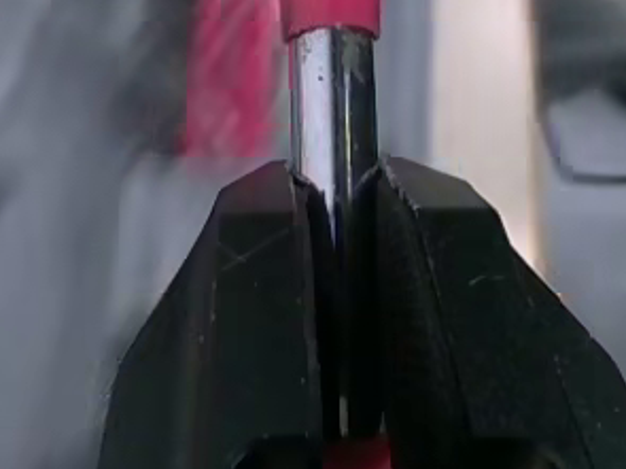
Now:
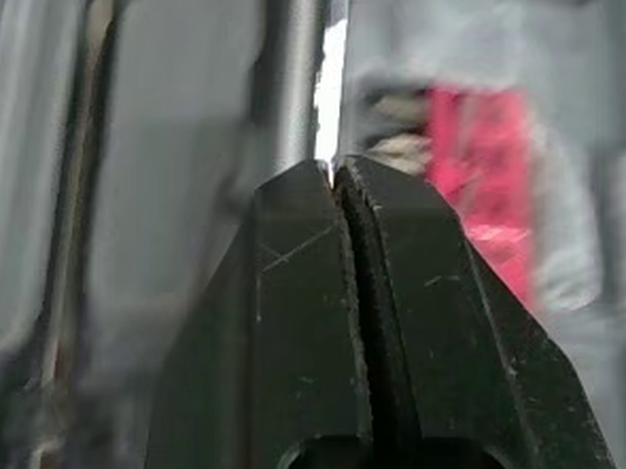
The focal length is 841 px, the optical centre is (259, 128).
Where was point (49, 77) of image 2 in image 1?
out of view
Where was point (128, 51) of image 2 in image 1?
out of view
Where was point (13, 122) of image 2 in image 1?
out of view
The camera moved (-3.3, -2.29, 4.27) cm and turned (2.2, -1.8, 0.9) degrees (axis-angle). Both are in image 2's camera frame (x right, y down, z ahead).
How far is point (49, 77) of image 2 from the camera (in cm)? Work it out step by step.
In image 1: out of view, so can't triangulate
Depth ≈ 12.2 cm
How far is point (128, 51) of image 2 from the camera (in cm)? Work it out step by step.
In image 1: out of view, so can't triangulate
Depth ≈ 12.8 cm
